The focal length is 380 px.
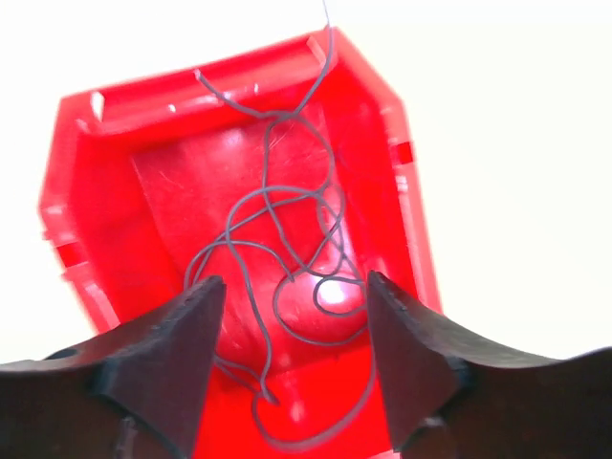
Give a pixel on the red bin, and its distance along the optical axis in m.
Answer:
[91, 191], 0.136 m

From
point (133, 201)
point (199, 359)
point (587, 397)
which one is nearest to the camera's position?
point (587, 397)

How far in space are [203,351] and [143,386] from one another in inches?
1.66

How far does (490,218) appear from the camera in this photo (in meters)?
0.220

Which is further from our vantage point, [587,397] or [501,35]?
[501,35]

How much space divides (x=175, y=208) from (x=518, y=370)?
178 millimetres

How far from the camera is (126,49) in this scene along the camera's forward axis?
0.580ft

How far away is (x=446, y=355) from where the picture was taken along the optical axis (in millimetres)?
69

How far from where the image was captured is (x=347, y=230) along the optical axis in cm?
20.6

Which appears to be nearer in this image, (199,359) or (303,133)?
(199,359)

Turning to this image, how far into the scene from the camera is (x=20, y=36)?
170 millimetres

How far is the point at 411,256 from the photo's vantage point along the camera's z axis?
0.451ft

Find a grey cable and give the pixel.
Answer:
[278,249]

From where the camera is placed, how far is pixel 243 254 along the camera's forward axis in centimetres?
20.2

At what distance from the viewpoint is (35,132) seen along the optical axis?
179 mm

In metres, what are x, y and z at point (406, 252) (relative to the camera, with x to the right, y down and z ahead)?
(0.037, 0.008, 0.140)

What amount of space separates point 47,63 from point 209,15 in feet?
0.258

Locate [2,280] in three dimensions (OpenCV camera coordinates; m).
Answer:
(-0.156, 0.025, 0.190)

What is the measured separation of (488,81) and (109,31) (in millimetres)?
193
